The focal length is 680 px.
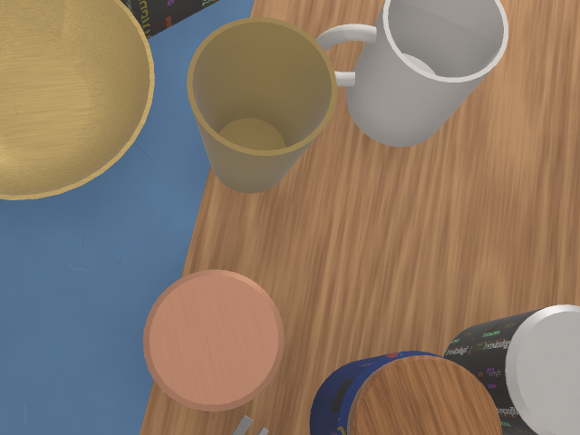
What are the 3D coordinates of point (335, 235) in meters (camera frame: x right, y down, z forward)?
(0.032, 0.012, 0.470)

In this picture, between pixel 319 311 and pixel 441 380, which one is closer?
pixel 441 380

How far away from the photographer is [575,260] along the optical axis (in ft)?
1.598

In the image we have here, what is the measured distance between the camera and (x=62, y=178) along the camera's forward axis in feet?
1.426

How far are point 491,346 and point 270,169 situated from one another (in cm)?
16.0

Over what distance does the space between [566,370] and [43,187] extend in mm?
323

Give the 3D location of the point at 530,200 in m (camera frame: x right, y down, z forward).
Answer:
(0.175, -0.012, 0.494)

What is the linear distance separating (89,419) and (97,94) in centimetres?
21.5

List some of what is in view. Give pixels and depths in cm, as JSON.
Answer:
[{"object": "mug", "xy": [430, 43], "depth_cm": 48.4}, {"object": "cup", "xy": [259, 99], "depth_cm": 45.3}, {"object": "can", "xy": [213, 341], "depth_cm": 40.6}]

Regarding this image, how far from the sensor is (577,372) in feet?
1.158

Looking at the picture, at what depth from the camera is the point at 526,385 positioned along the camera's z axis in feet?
1.142

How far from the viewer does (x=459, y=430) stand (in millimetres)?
327

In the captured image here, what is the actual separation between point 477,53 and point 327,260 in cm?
16.8

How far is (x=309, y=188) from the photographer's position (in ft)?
1.562

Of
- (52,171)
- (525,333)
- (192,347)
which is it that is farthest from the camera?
(52,171)

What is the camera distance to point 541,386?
0.349 meters

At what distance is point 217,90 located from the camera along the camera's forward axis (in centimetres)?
42.1

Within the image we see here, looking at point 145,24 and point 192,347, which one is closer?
point 192,347
